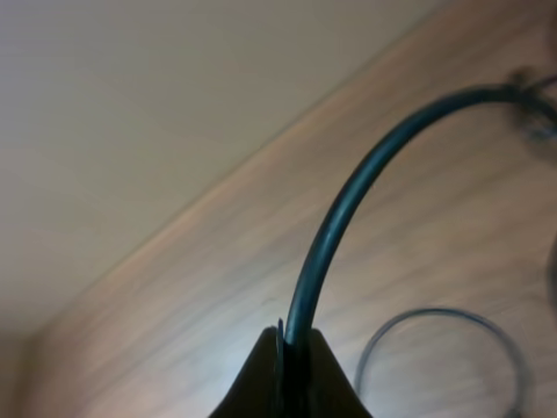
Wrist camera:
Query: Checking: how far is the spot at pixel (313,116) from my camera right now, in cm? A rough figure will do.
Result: approximately 64 cm
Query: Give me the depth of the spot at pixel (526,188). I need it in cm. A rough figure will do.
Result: approximately 39 cm
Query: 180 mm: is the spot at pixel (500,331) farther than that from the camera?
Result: yes
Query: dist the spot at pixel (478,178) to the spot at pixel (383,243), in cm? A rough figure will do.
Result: approximately 13 cm
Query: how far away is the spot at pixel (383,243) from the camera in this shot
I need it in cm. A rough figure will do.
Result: approximately 47 cm
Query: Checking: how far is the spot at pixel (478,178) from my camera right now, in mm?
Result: approximately 424 mm
